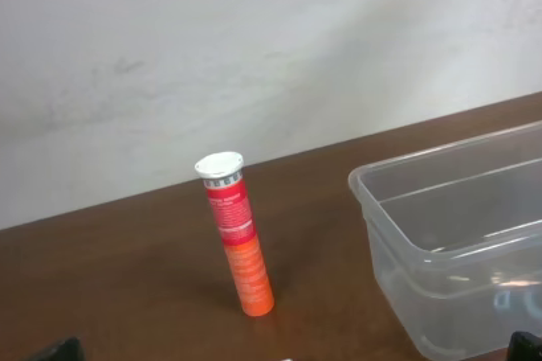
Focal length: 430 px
Q1. If the camera wanted to lean toward the container at (481, 224), which way would it lean, right or left?
A1. Right

Q2. Hit the container at (481, 224) sideways toward the nearest side edge of the frame. Which way is that, right or left?
A2. Right

